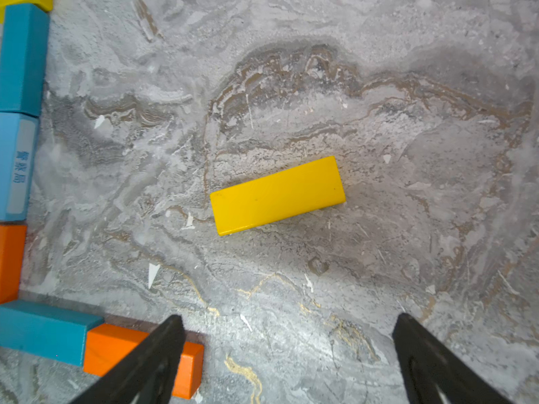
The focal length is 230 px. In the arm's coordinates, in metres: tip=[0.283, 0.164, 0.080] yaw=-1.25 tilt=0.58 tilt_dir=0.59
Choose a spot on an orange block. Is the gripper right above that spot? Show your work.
Orange block: at (112, 341)
Where the gripper would land: (309, 284)
Offset right in the image ≈ -0.145 m
Offset up in the image ≈ -0.043 m
Image right, in the arm's axes = (cos(yaw), sin(yaw)) = (cos(-1.25), sin(-1.25)) = (0.315, -0.949)
Image up, in the arm's axes = (-sin(yaw), cos(yaw)) = (0.949, 0.315)
Move = offset right · image right + offset up · image up = -0.145 · (0.315, -0.949) + (-0.043) · (0.949, 0.315) = (-0.086, 0.124) m
Target = tip + move = (0.283, 0.164) + (-0.086, 0.124) = (0.197, 0.288) m
Distance to move = √((-0.086)² + 0.124²) = 0.151 m
Lined up (within 0.02 m)? 0.151 ≥ 0.02, so no
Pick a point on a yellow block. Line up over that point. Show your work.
Yellow block: at (305, 188)
Where the gripper would land: (309, 284)
Offset right in the image ≈ -0.001 m
Offset up in the image ≈ 0.063 m
Image right, in the arm's axes = (cos(yaw), sin(yaw)) = (cos(-1.25), sin(-1.25)) = (0.315, -0.949)
Image up, in the arm's axes = (-sin(yaw), cos(yaw)) = (0.949, 0.315)
Move = offset right · image right + offset up · image up = -0.001 · (0.315, -0.949) + 0.063 · (0.949, 0.315) = (0.059, 0.021) m
Target = tip + move = (0.283, 0.164) + (0.059, 0.021) = (0.342, 0.185) m
Distance to move = √(0.059² + 0.021²) = 0.063 m
Lined up before moving (within 0.02 m)? 0.063 ≥ 0.02, so no
